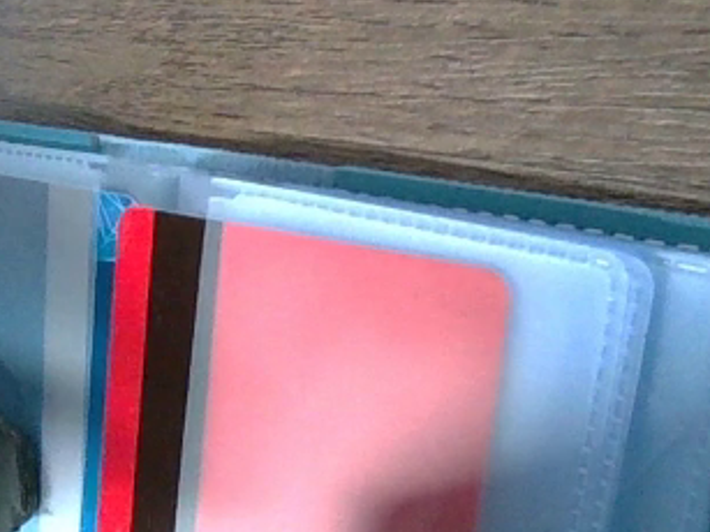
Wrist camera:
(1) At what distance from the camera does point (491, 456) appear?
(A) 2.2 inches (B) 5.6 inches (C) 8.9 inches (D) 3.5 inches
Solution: D
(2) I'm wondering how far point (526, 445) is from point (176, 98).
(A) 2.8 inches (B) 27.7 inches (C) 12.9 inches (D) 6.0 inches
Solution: A
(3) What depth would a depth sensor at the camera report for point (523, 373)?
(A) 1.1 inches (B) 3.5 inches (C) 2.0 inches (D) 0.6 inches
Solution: B
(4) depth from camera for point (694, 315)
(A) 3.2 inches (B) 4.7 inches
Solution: A
